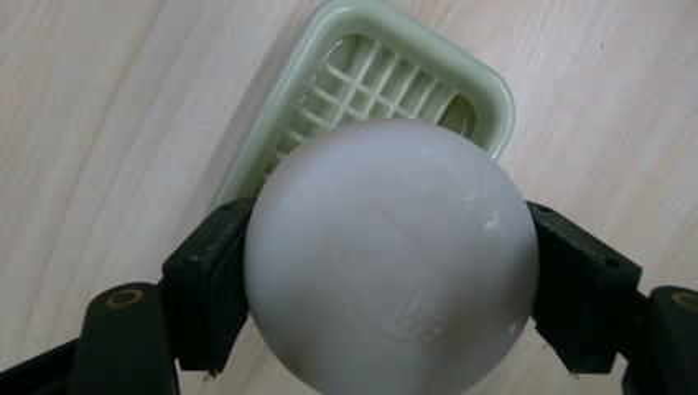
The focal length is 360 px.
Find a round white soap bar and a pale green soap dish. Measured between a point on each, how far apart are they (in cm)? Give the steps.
Round white soap bar: pixel (390, 249), depth ≈ 7.0 cm
Pale green soap dish: pixel (371, 69), depth ≈ 14.2 cm
Difference in the image plane ≈ 6.1 cm
Depth difference = 14.2 - 7.0 = 7.2 cm
Straight-line distance = √(difference in the image plane² + depth difference²) = √(6.1² + 7.2²) = 9.4 cm
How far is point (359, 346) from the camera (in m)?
0.072
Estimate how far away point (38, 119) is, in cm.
15.0
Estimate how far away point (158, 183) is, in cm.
15.7
